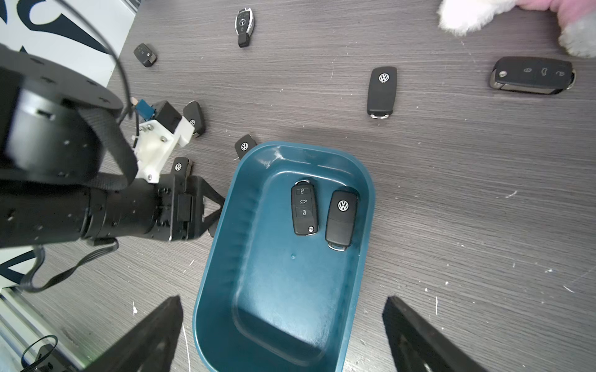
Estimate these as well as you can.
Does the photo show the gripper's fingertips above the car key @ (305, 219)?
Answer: no
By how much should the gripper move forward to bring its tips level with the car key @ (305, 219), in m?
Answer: around 0.159m
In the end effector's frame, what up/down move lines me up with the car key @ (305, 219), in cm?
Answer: 6.5cm down
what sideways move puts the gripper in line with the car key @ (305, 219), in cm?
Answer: 1.9cm right
